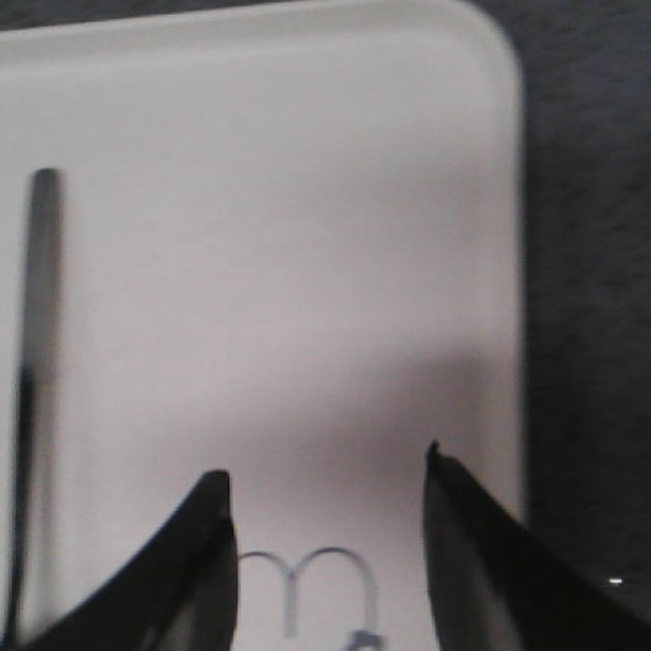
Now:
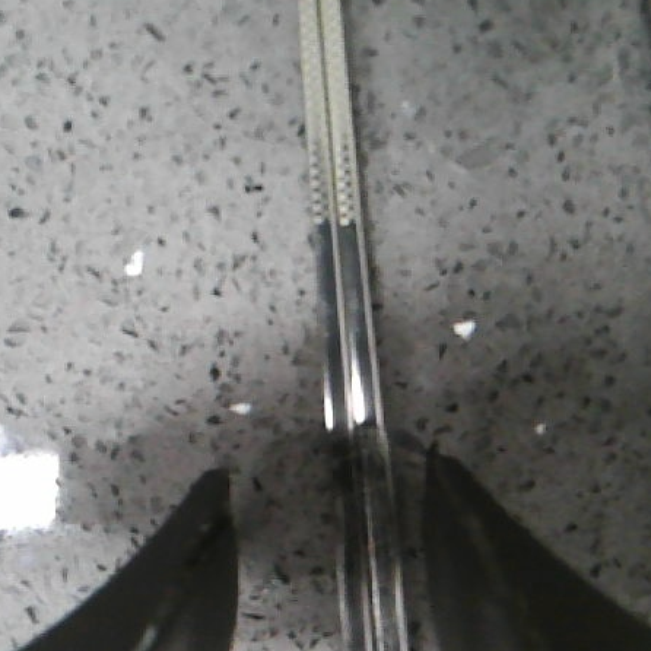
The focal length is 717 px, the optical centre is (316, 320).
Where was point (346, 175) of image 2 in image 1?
out of view
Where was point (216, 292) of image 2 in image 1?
out of view
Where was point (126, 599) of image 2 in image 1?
on the gripper
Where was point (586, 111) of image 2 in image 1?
out of view
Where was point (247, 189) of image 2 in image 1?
out of view
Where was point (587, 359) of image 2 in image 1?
out of view
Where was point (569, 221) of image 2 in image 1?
out of view
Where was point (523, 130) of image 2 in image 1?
out of view
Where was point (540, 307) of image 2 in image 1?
out of view
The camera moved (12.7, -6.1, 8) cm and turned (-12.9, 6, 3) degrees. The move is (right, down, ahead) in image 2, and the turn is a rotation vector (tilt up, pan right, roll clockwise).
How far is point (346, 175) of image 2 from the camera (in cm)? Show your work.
Match in image 1: out of view, so can't triangulate
Depth by eye: about 12.3 cm
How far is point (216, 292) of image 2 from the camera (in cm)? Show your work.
Match in image 1: out of view, so can't triangulate
Depth by eye: about 12.5 cm
